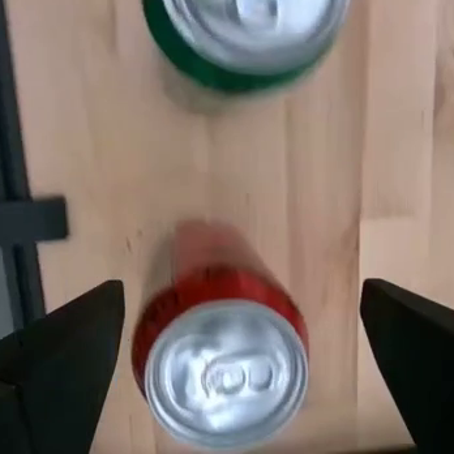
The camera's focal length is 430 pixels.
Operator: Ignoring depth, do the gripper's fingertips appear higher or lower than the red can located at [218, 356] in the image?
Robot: higher
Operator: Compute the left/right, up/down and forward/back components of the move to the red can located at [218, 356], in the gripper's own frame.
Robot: 7 mm to the left; 29 mm down; 13 mm forward
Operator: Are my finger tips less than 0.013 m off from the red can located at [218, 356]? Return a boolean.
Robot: false
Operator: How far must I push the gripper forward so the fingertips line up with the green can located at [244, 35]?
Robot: 32 mm
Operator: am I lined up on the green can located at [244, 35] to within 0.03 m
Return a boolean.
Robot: false
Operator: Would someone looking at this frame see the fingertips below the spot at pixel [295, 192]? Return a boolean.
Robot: true
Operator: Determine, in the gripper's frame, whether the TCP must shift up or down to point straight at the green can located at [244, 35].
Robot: up
